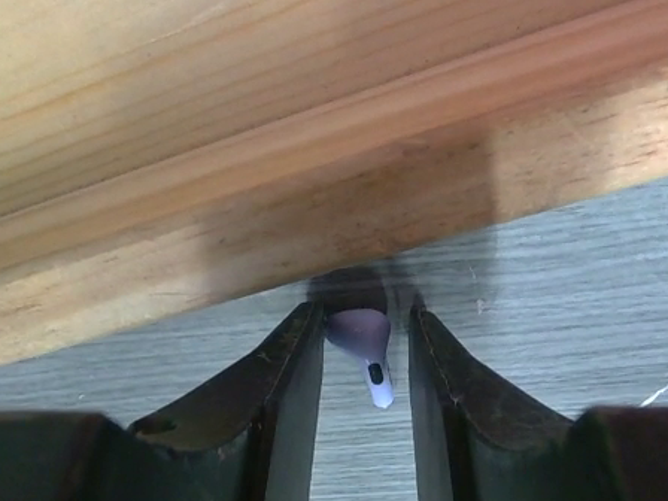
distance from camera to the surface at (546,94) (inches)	2.8
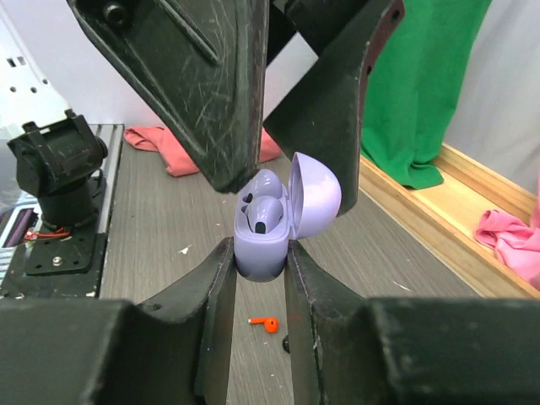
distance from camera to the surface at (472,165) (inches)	24.9
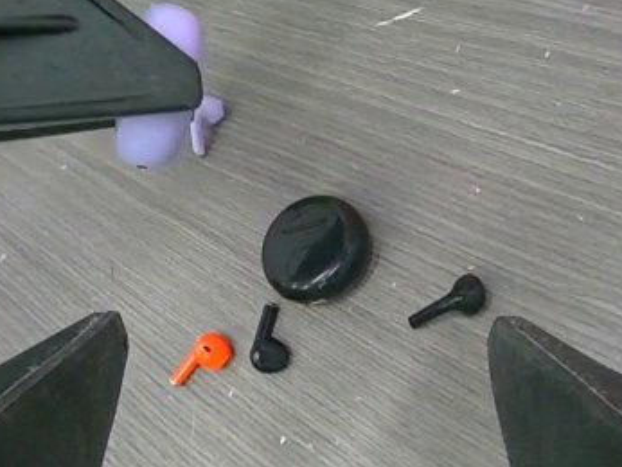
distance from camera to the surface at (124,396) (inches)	13.1
